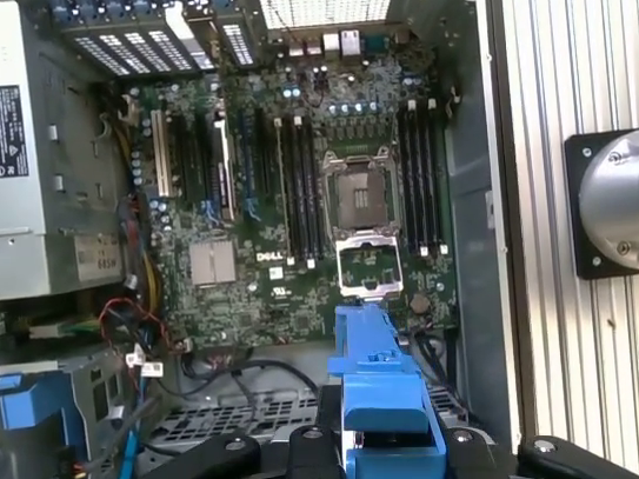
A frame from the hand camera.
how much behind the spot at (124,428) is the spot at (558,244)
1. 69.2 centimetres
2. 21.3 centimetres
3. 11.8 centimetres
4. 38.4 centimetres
3
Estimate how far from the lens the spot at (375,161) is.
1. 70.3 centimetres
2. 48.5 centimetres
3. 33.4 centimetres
2
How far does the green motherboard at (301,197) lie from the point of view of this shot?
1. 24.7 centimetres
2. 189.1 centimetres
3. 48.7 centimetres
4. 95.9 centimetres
3
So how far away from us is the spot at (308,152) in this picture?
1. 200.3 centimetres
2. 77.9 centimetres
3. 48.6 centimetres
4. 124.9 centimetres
3
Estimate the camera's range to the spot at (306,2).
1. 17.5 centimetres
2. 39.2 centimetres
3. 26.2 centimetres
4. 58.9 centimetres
2
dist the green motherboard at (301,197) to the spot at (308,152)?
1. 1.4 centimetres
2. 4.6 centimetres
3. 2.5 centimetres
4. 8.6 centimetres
2
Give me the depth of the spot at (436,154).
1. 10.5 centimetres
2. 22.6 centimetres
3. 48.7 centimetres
3
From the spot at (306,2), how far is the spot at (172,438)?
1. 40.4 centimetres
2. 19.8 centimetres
1
